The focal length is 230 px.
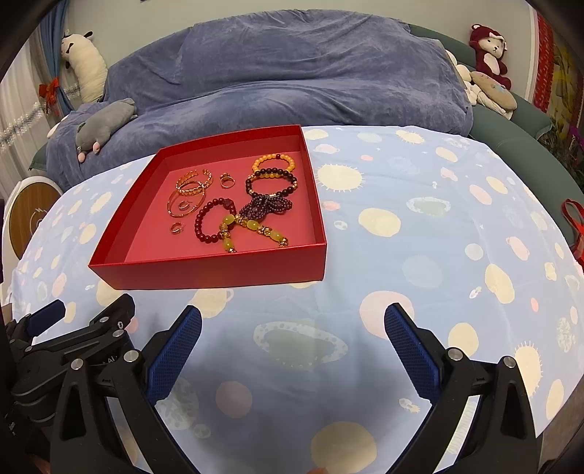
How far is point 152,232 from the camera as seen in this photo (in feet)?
0.833

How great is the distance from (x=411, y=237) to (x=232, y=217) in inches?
7.65

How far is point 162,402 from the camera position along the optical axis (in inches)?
5.14

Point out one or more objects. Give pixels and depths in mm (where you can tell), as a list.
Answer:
- blue-covered sofa (292, 73): 908 mm
- grey plush toy (104, 122)

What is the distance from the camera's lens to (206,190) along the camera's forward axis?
0.975ft

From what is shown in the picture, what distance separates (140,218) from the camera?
0.874 feet

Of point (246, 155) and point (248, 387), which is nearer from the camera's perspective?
point (248, 387)

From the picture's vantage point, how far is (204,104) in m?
0.788

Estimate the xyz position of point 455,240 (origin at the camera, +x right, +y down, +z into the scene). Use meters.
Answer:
(0.187, -0.006, 0.213)

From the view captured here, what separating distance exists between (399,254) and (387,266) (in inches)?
0.82

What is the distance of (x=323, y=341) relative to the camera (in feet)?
0.535

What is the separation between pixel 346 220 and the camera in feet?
0.792

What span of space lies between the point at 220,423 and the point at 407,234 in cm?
25.0

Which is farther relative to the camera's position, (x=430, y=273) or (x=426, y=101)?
(x=426, y=101)

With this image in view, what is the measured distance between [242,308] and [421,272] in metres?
0.169

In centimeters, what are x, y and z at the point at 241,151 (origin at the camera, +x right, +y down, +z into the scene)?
(-8.4, -15.2, 33.7)

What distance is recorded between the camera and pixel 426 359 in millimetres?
62

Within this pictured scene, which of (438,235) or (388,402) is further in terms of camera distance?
(438,235)
